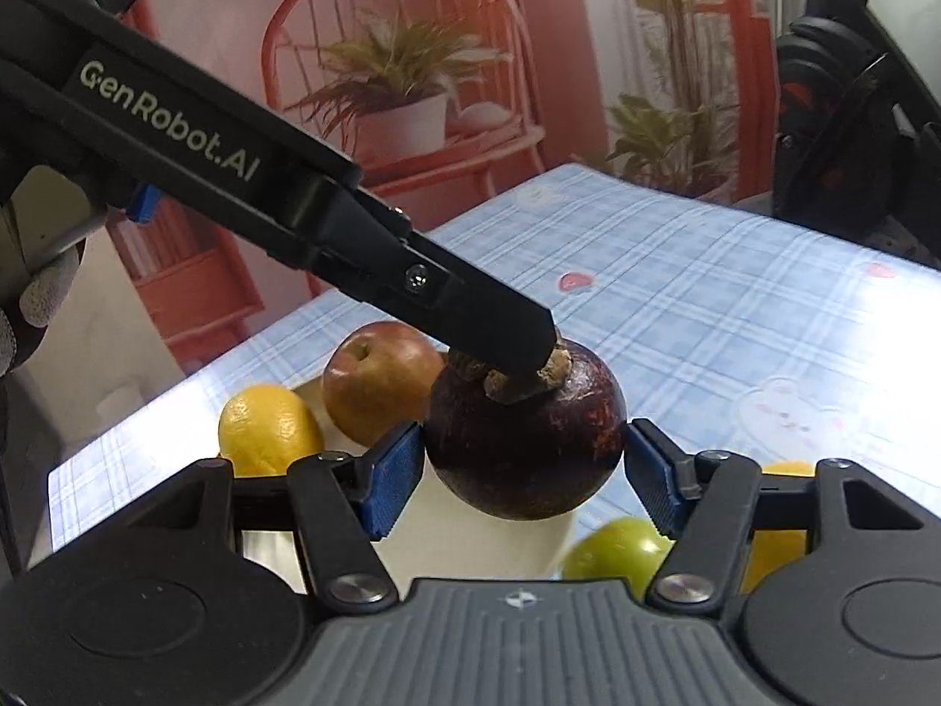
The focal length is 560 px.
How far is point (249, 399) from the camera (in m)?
0.254
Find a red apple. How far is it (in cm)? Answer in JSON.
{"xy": [377, 377], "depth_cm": 25.8}
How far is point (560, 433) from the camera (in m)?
0.122
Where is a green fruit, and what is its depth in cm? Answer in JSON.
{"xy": [626, 548], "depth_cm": 17.2}
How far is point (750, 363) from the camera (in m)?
0.292
